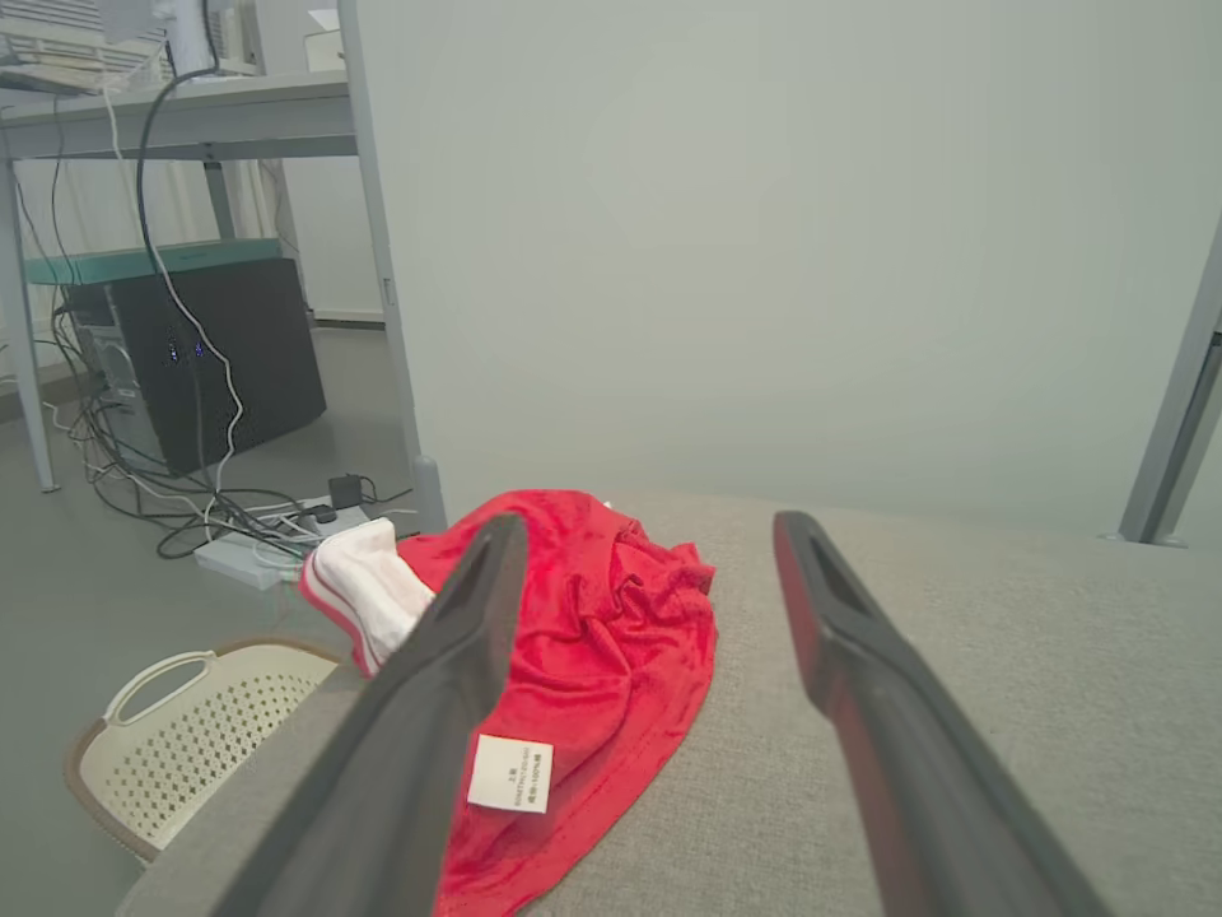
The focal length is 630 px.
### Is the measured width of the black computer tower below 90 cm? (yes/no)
Yes

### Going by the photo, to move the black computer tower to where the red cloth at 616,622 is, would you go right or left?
right

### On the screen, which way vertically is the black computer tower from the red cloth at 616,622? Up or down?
up

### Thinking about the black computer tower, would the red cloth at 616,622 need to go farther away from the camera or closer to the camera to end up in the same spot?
farther

